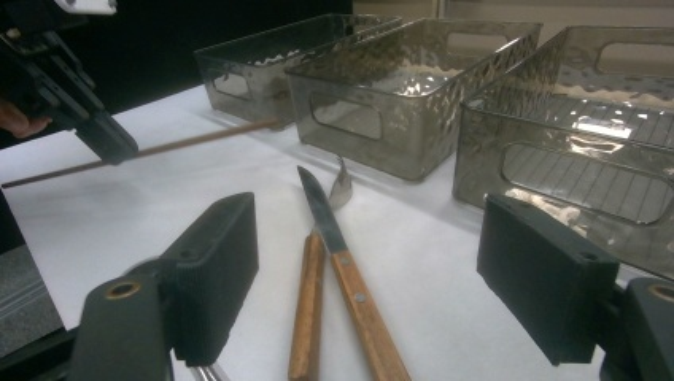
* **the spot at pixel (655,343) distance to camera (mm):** 51
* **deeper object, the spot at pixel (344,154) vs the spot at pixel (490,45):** spot at pixel (490,45)
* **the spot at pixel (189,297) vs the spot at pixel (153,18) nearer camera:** spot at pixel (189,297)
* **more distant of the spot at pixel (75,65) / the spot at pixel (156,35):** spot at pixel (156,35)
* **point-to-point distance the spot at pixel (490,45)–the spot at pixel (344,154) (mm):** 261
